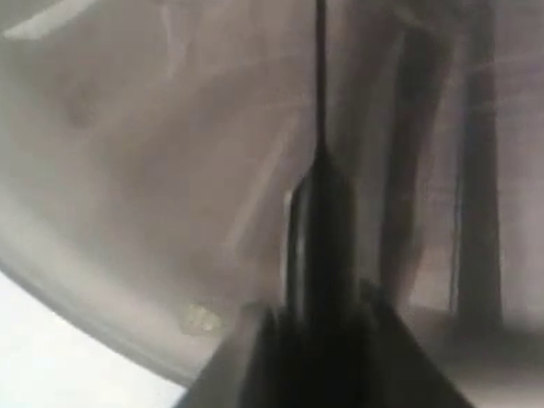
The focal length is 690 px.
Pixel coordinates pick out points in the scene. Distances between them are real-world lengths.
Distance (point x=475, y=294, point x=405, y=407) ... 6 centimeters
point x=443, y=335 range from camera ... 14 centimeters
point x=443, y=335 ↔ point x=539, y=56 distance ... 6 centimeters
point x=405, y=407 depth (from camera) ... 8 centimeters
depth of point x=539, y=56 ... 12 centimeters
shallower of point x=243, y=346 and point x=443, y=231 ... Point x=243, y=346
